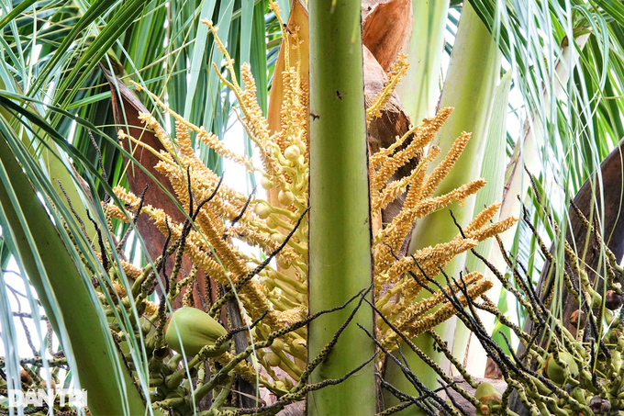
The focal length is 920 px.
- is the spot at (57, 259) more distant from the lens than the spot at (348, 96)
- No
- Give me the depth of the yellow flower spike @ (437, 315).
- Approx. 1.52 m
- If I'm looking through this camera, how far away is the coconut fruit @ (194, 331)?
- Approx. 1.42 m
- Where along the depth axis is the spot at (284, 159), counting from the camera?
- Approx. 1.64 m
- Could you estimate how far the spot at (331, 193) is from the camera?
- Approx. 1.46 m
- How distant is the coconut fruit @ (194, 331) from the yellow flower spike @ (437, 315)?
- Approx. 0.40 m
- What's the 3D distance the spot at (57, 259) to the spot at (331, 193)?
- Approx. 0.45 m
